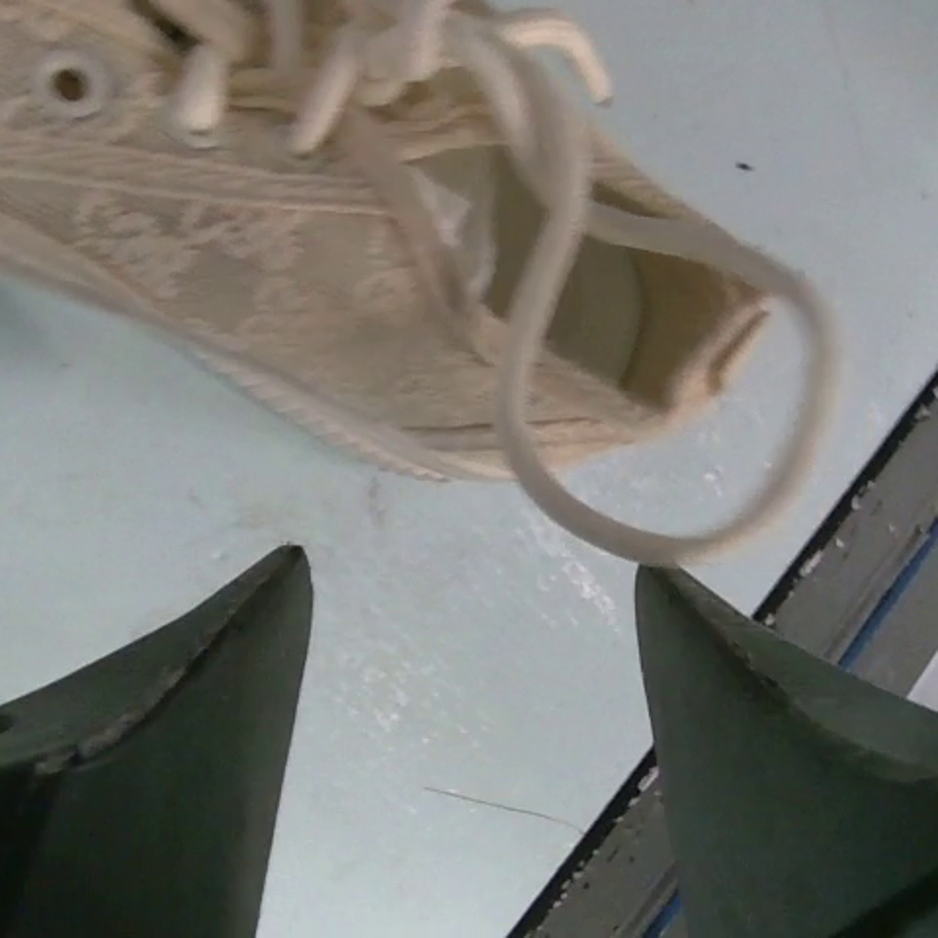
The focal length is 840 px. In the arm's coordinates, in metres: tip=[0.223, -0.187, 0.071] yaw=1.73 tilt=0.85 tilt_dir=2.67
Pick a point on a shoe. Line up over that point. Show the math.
Shoe: pixel (313, 180)
Going straight down, the gripper lands at: (317, 491)
Gap right in the image ≈ -0.025 m
Gap up in the image ≈ 0.065 m
Image right, in the arm's axes = (cos(yaw), sin(yaw)) = (cos(1.73), sin(1.73)) = (-0.159, 0.987)
Image up, in the arm's axes = (-sin(yaw), cos(yaw)) = (-0.987, -0.159)
Move = gap right × image right + gap up × image up = -0.025 × (-0.159, 0.987) + 0.065 × (-0.987, -0.159) = (-0.060, -0.035) m
Goal = tip + move = (0.223, -0.187) + (-0.060, -0.035) = (0.163, -0.222) m
Distance to move = √((-0.060)² + (-0.035)²) = 0.069 m
Lined up to begin with (within 0.02 m)? 0.069 ≥ 0.02, so no
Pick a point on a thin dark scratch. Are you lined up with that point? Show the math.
Thin dark scratch: pixel (468, 800)
Going straight down, the gripper lands at: (317, 491)
Gap right in the image ≈ 0.045 m
Gap up in the image ≈ -0.104 m
Image right, in the arm's axes = (cos(yaw), sin(yaw)) = (cos(1.73), sin(1.73)) = (-0.159, 0.987)
Image up, in the arm's axes = (-sin(yaw), cos(yaw)) = (-0.987, -0.159)
Move = gap right × image right + gap up × image up = 0.045 × (-0.159, 0.987) + (-0.104) × (-0.987, -0.159) = (0.095, 0.061) m
Goal = tip + move = (0.223, -0.187) + (0.095, 0.061) = (0.318, -0.126) m
Distance to move = √(0.095² + 0.061²) = 0.113 m
Lined up (within 0.02 m)? 0.113 ≥ 0.02, so no
